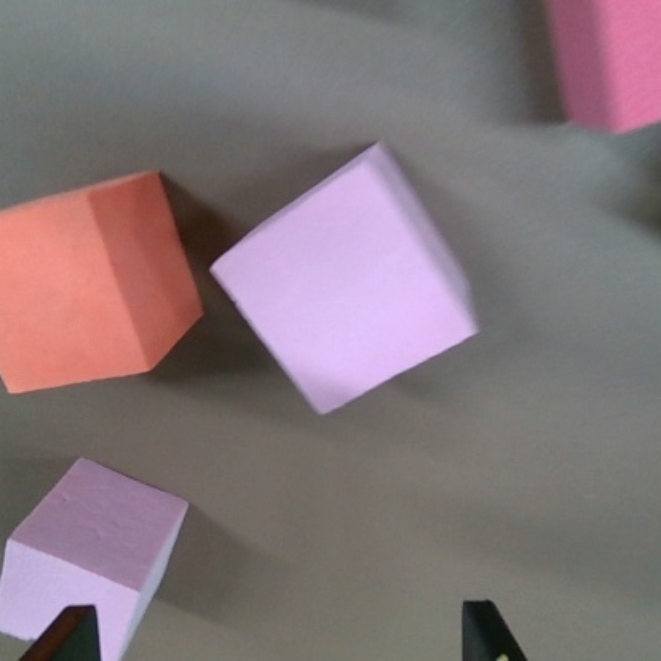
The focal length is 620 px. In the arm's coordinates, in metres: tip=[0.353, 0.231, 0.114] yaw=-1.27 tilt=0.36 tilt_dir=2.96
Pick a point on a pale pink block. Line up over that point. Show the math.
Pale pink block: pixel (93, 543)
Going straight down, the gripper lands at: (343, 406)
Gap right in the picture ≈ -0.103 m
Gap up in the picture ≈ -0.053 m
Picture right, in the arm's axes = (cos(yaw), sin(yaw)) = (cos(-1.27), sin(-1.27)) = (0.296, -0.955)
Picture up, in the arm's axes = (-sin(yaw), cos(yaw)) = (0.955, 0.296)
Move = gap right × picture right + gap up × picture up = -0.103 × (0.296, -0.955) + (-0.053) × (0.955, 0.296) = (-0.081, 0.083) m
Goal = tip + move = (0.353, 0.231) + (-0.081, 0.083) = (0.272, 0.314) m
Distance to move = √((-0.081)² + 0.083²) = 0.116 m
Lined up before moving (within 0.02 m)? 0.116 ≥ 0.02, so no
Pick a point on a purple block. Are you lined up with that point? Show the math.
Purple block: pixel (348, 286)
Going straight down, the gripper lands at: (343, 406)
Gap right in the picture ≈ 0.010 m
Gap up in the picture ≈ 0.071 m
Picture right, in the arm's axes = (cos(yaw), sin(yaw)) = (cos(-1.27), sin(-1.27)) = (0.296, -0.955)
Picture up, in the arm's axes = (-sin(yaw), cos(yaw)) = (0.955, 0.296)
Move = gap right × picture right + gap up × picture up = 0.010 × (0.296, -0.955) + 0.071 × (0.955, 0.296) = (0.071, 0.011) m
Goal = tip + move = (0.353, 0.231) + (0.071, 0.011) = (0.424, 0.242) m
Distance to move = √(0.071² + 0.011²) = 0.072 m
Lined up (within 0.02 m)? 0.072 ≥ 0.02, so no
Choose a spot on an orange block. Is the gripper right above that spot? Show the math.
Orange block: pixel (75, 283)
Going straight down, the gripper lands at: (343, 406)
Gap right in the picture ≈ -0.080 m
Gap up in the picture ≈ 0.069 m
Picture right, in the arm's axes = (cos(yaw), sin(yaw)) = (cos(-1.27), sin(-1.27)) = (0.296, -0.955)
Picture up, in the arm's axes = (-sin(yaw), cos(yaw)) = (0.955, 0.296)
Move = gap right × picture right + gap up × picture up = -0.080 × (0.296, -0.955) + 0.069 × (0.955, 0.296) = (0.042, 0.097) m
Goal = tip + move = (0.353, 0.231) + (0.042, 0.097) = (0.395, 0.328) m
Distance to move = √(0.042² + 0.097²) = 0.106 m
Lined up (within 0.02 m)? 0.106 ≥ 0.02, so no
